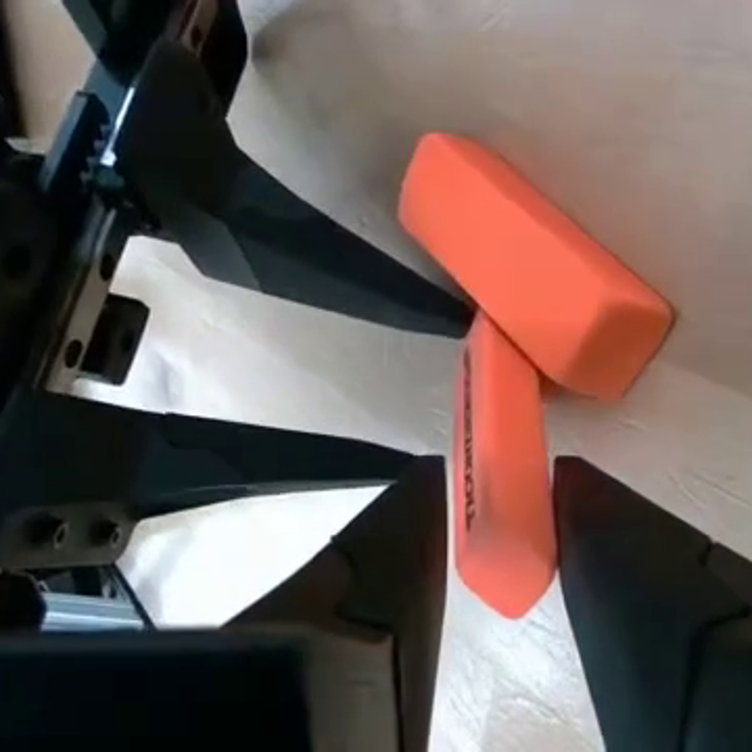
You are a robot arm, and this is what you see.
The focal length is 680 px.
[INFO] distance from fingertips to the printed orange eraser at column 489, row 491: 0.2in
